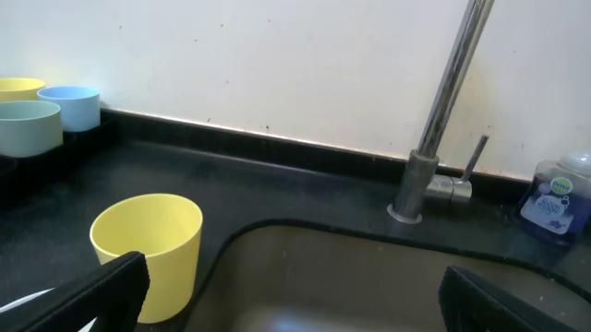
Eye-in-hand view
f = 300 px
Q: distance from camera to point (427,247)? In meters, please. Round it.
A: 0.36
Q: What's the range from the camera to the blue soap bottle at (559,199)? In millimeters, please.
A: 383
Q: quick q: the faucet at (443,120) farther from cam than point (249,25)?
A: no
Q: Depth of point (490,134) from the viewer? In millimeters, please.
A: 451
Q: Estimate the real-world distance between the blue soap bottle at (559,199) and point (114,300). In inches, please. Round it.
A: 19
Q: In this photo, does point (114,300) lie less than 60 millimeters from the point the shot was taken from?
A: no
